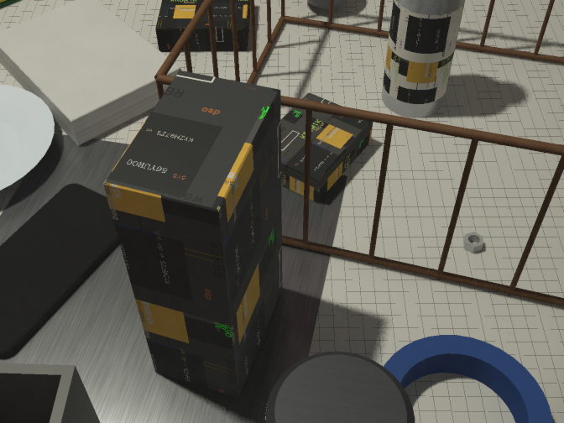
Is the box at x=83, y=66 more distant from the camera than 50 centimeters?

yes

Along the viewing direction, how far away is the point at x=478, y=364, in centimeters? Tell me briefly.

Roughly 44.9 centimeters from the viewpoint.

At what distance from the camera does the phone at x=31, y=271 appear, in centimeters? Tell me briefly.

Somewhere near 50.9 centimeters.

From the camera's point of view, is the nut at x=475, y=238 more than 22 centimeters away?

yes

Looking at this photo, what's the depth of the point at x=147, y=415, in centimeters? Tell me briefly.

Around 44.5 centimeters.

